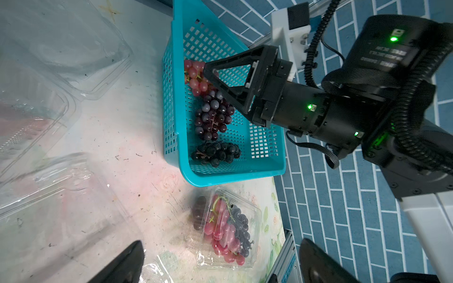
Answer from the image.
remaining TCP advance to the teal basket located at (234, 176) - 6 inches.
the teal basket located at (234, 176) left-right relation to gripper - Right.
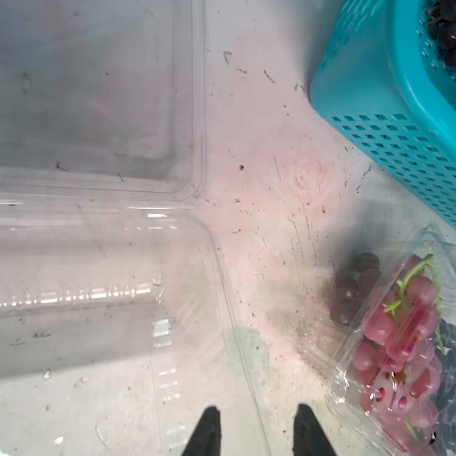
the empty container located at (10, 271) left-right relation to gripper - Left.
